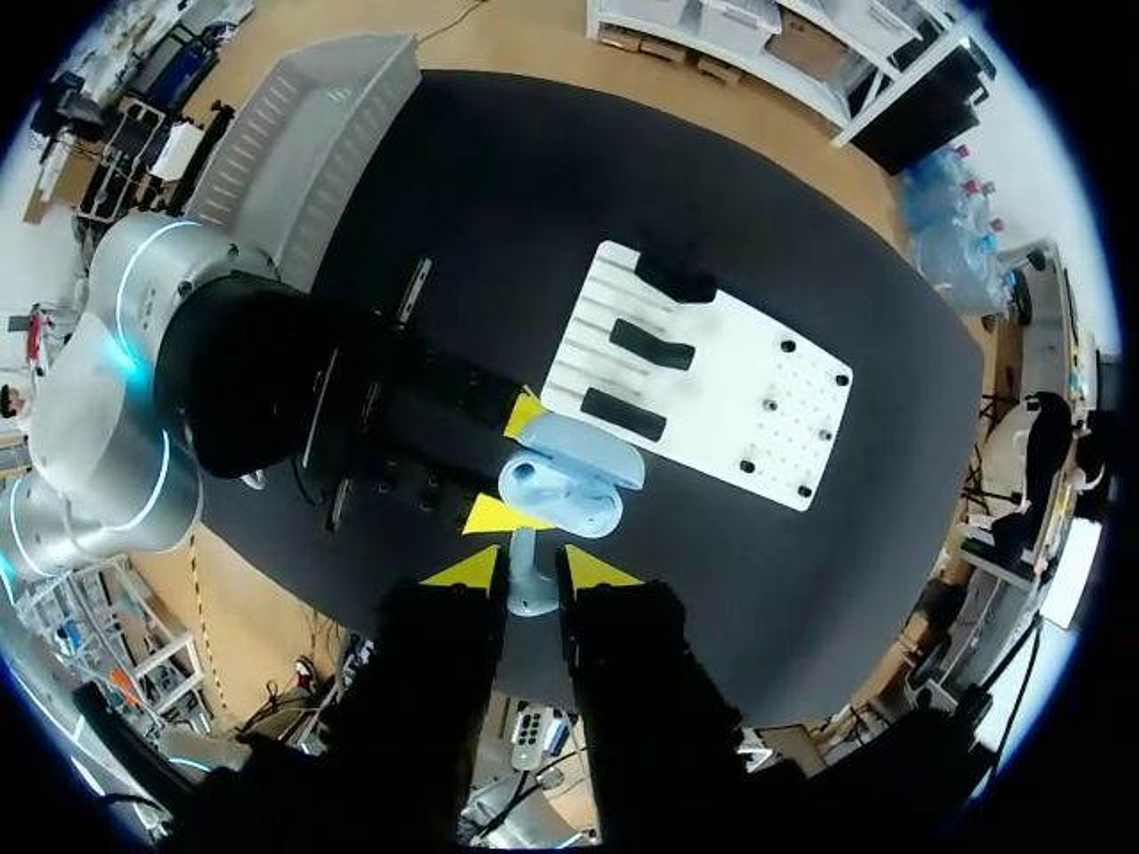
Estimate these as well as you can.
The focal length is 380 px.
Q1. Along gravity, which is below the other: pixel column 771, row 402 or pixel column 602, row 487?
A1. pixel column 771, row 402

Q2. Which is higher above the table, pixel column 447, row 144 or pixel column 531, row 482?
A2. pixel column 531, row 482

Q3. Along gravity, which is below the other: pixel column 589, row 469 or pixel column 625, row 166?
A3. pixel column 625, row 166

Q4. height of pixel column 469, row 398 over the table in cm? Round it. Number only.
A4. 18

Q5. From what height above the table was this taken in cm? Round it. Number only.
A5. 32

